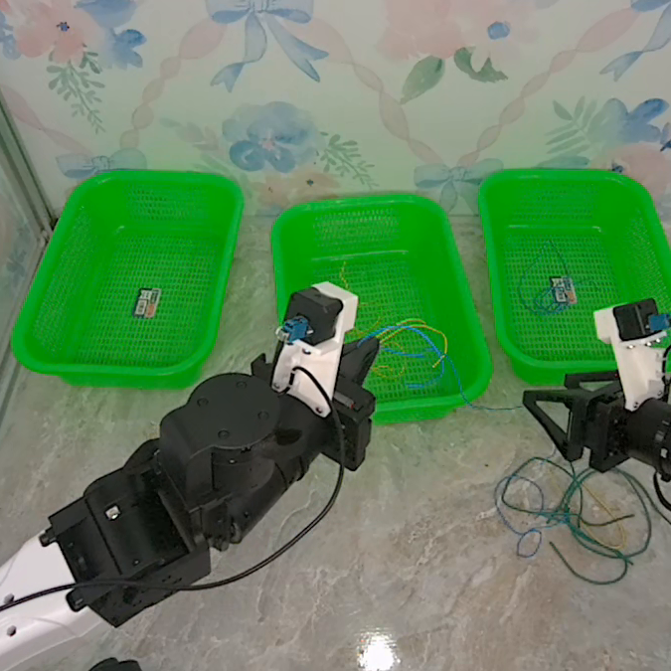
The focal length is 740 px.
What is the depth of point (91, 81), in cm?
106.7
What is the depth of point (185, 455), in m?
0.43
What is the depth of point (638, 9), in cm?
98.5
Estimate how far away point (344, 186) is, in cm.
122.7
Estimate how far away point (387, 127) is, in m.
1.13
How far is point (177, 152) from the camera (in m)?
1.16
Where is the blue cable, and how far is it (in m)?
(536, 280), 1.155 m
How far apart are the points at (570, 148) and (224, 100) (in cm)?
53.3
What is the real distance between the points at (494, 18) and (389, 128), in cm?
22.5
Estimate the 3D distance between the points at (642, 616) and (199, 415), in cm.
64.5
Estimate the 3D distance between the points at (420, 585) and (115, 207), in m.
0.73
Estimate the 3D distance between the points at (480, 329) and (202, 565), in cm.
57.9
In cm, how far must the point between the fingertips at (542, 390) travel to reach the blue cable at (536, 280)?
44.4
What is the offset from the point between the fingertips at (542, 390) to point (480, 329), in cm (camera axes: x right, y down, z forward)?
-2.0, -4.9, 24.4
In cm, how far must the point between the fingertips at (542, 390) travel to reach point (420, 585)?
29.6
